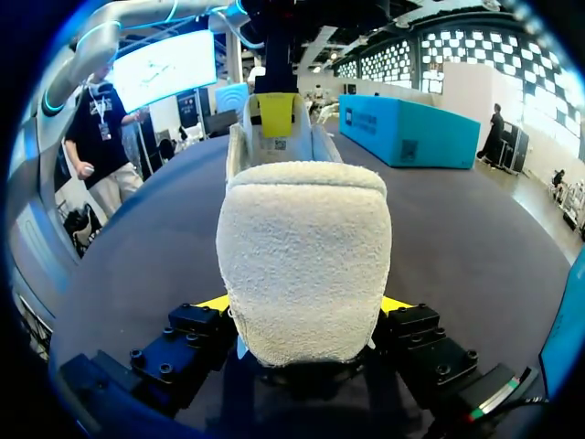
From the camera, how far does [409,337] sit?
0.065 m

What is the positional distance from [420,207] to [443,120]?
24.4 centimetres

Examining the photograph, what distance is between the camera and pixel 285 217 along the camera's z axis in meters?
0.064

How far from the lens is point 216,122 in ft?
6.863

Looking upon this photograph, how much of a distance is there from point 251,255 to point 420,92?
704.9 centimetres

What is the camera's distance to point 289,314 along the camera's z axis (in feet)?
0.222

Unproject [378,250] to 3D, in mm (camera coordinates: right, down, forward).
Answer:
(27, 9, 67)

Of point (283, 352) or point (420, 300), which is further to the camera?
point (420, 300)

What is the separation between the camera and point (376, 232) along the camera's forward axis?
0.218ft

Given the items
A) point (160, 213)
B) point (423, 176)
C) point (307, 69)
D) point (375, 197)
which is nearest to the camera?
point (375, 197)

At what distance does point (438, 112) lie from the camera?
275 millimetres

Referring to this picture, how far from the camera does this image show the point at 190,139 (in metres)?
2.990

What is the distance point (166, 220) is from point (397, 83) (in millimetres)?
7134

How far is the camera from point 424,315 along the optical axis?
7.1 cm

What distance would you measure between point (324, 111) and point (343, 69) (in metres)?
5.291

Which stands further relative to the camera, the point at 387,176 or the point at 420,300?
the point at 387,176

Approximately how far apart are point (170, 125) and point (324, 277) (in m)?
4.622

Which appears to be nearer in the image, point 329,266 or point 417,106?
point 329,266

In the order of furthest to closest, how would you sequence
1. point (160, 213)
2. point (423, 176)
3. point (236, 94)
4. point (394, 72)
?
point (394, 72) → point (236, 94) → point (423, 176) → point (160, 213)

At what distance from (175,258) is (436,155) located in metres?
0.508

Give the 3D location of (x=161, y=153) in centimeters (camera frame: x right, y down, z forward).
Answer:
(-232.3, -115.7, 230.1)

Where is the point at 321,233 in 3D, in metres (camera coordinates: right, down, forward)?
(0.005, 0.003, 0.065)

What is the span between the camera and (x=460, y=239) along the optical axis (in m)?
0.181
